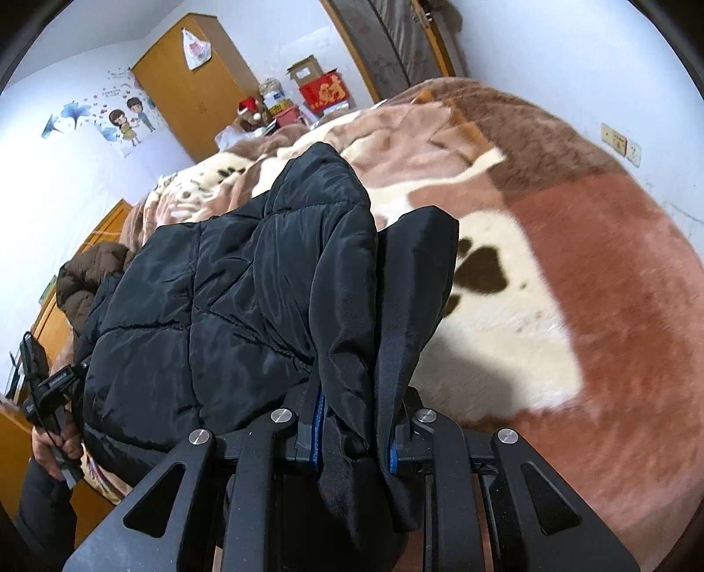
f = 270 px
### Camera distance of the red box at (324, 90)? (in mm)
1989 millimetres.

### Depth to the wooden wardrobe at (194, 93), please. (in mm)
1557 millimetres.

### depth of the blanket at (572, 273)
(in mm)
216 millimetres.

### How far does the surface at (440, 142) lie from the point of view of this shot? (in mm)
524 millimetres.

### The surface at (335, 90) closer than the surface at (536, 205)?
No.

